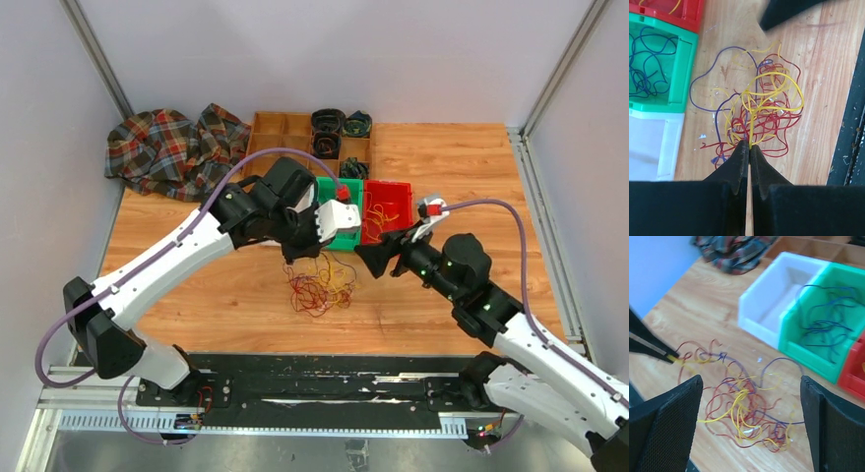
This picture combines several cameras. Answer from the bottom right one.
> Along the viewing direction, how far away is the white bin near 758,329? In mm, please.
419 mm
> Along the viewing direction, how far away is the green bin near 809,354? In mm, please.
339 mm
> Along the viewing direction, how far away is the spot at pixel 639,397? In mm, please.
543 mm
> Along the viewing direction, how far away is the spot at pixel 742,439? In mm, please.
366 mm
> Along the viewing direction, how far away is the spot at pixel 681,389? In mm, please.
113 mm
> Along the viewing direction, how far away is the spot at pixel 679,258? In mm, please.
763 mm
